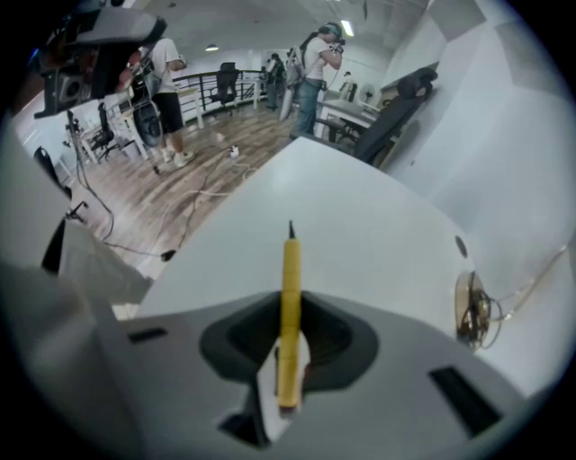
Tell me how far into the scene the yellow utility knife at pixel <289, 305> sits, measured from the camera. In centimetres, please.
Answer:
9.5 cm.
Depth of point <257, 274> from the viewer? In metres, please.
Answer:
0.129 m.
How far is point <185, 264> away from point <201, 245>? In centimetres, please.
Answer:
2.7 cm.
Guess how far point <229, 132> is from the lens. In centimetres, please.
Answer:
195.5 cm.
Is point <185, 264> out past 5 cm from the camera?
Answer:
Yes.
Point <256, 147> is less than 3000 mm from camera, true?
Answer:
Yes.
